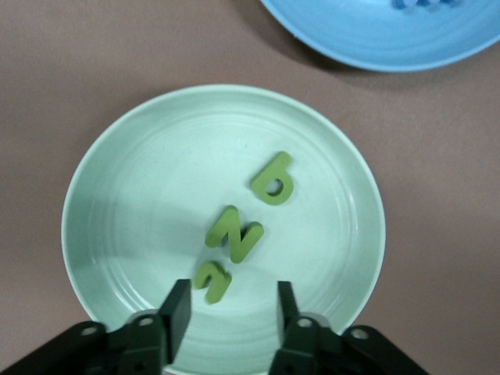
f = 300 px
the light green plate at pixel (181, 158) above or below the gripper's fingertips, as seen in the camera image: Above.
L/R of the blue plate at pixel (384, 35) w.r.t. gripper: Right.
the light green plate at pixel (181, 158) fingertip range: 9 centimetres.
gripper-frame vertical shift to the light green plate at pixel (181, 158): Up 8 centimetres.
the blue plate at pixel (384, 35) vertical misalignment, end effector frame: Up 15 centimetres.
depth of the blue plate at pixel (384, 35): 18 centimetres.
